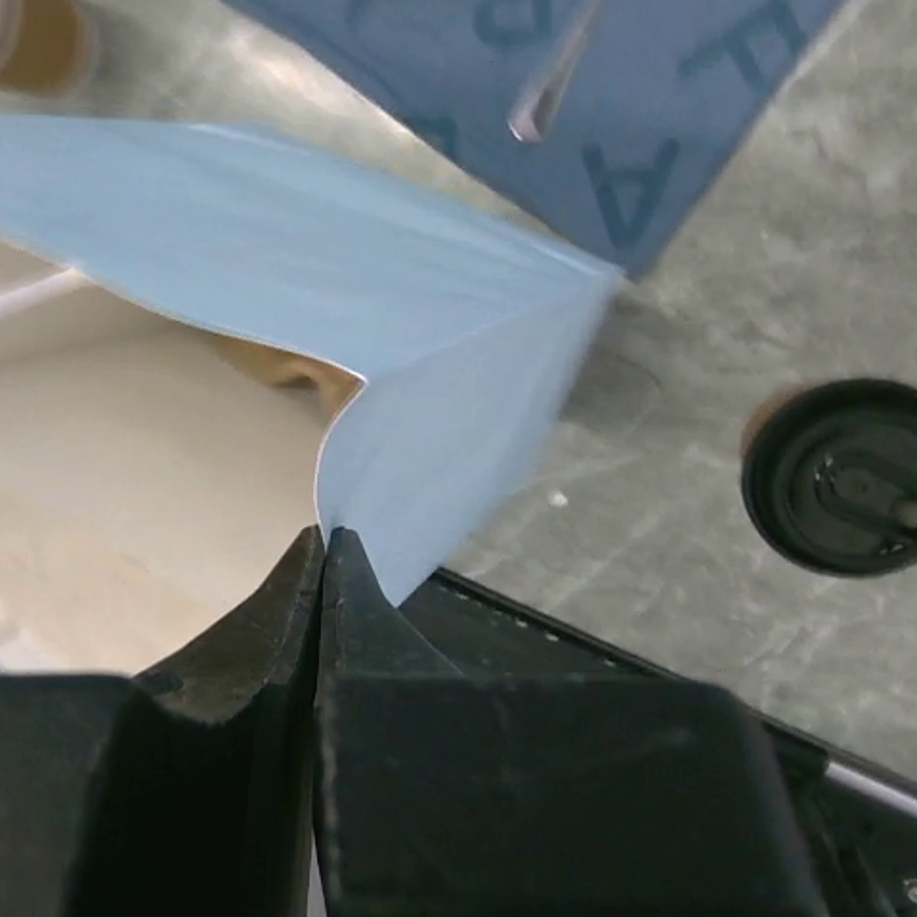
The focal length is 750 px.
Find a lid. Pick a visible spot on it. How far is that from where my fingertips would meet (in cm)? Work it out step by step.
Where the fingertips would meet: pixel (327, 548), depth: about 14.9 cm
Lid: pixel (847, 469), depth: about 31.7 cm
Ahead = object depth - fingertip depth = 31.7 - 14.9 = 16.8 cm
Right of the fingertips: about 21.5 cm
Down from the fingertips: about -1.2 cm
Distance = sqrt(ahead^2 + right^2 + down^2) = sqrt(16.8^2 + 21.5^2 + (-1.2)^2) = 27.3 cm
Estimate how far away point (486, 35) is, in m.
0.412
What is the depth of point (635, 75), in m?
0.396
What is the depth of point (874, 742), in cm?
43.5
